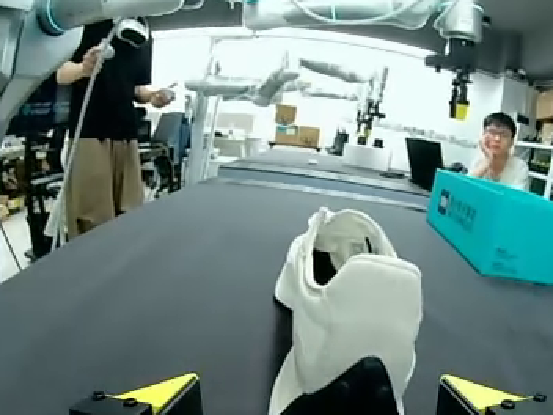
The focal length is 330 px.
I need to know: is the spot at pixel <330, 178> over 100 cm from the camera? (Y/N)
Answer:
Y
20 cm — is the spot at pixel <154, 260> closer than that to the camera? (Y/N)
Answer:
N
Do you think the spot at pixel <492, 327> or the spot at pixel <278, 205> is closer to the camera?
Answer:
The spot at pixel <492, 327>.
Which is further off, the spot at pixel <490, 36> or the spot at pixel <79, 307>?
Answer:
It's the spot at pixel <490, 36>.
Between the spot at pixel <79, 307> and the spot at pixel <278, 205>, how far is it?
Answer:
Best guess: 54.3 cm.
Would you say the spot at pixel <208, 0> sits under 900 cm away from the camera? (Y/N)
Answer:
Y
